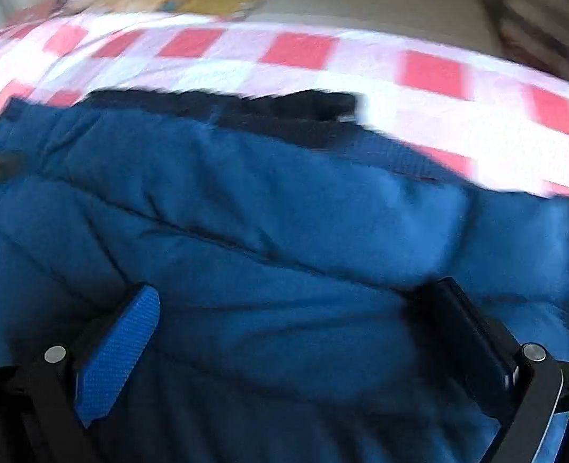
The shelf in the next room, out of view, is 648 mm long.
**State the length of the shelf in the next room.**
The shelf in the next room is 648 mm long.

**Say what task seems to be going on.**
Handling or folding a padded garment

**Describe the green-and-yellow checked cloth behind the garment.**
The checked cloth is red and white, not green and yellow.

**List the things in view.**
Padded dark-blue garment, red-and-white checked cloth, two gripper fingers

**Compared with the padded dark-blue quilted jacket located at 295,246, is point 513,110 farther from the camera?**
yes

